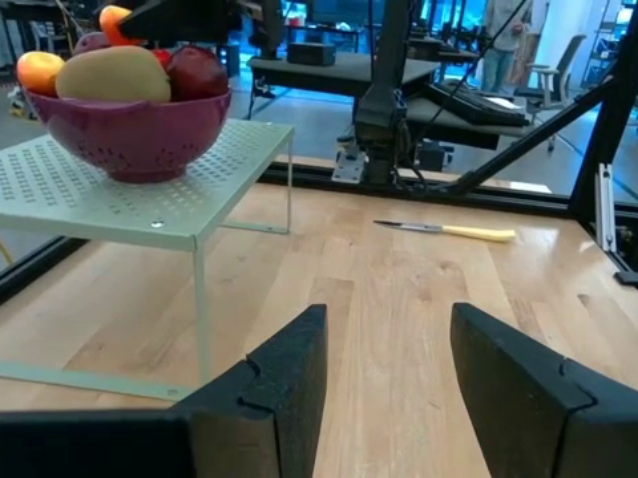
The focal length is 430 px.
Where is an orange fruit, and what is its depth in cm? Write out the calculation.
Location: (39, 64)
Endpoints: (33, 92), (43, 52)
Size in pixels = √((43 − 33)² + (92 − 52)²) = 41 px
True size ≈ 2.8 cm
Depth = focal length × true size / size in pixels = 430 × 2.8 / 41 = 29.4 cm
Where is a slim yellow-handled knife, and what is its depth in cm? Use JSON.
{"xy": [499, 237], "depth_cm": 65.6}
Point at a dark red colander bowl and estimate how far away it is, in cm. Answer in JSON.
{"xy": [141, 138], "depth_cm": 29.8}
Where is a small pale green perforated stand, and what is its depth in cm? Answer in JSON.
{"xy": [27, 187], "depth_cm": 32.5}
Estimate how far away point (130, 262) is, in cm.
52.1
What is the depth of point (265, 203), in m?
0.707
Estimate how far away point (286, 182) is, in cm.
78.1
